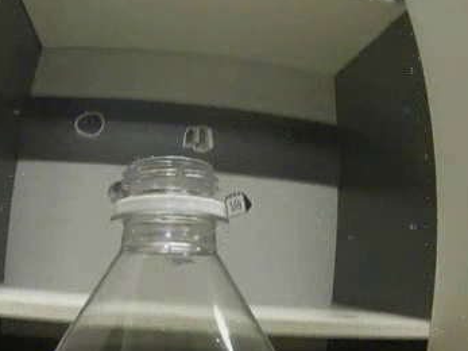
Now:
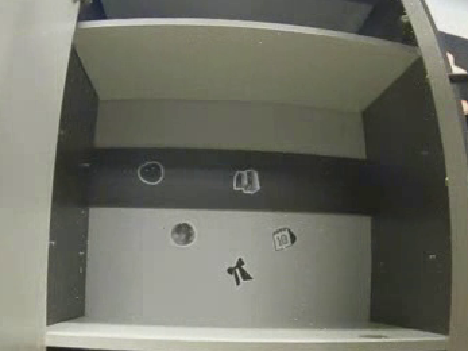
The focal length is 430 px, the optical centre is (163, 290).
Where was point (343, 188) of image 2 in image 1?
[309, 154]
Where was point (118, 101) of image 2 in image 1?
[62, 49]
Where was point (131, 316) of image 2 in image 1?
[52, 283]
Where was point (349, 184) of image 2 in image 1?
[317, 150]
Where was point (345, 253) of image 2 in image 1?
[308, 224]
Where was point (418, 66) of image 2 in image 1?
[403, 21]
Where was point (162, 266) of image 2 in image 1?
[94, 228]
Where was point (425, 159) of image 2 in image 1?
[408, 117]
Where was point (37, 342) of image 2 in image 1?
out of view
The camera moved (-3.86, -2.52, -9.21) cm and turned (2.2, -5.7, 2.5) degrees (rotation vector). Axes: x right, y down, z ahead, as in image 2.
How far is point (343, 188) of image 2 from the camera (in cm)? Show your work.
Match in image 1: (309, 154)
Lens distortion: too large to triangulate
Depth ~ 67.5 cm
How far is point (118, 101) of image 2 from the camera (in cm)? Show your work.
Match in image 1: (62, 49)
Lens distortion: too large to triangulate
Depth ~ 67.8 cm
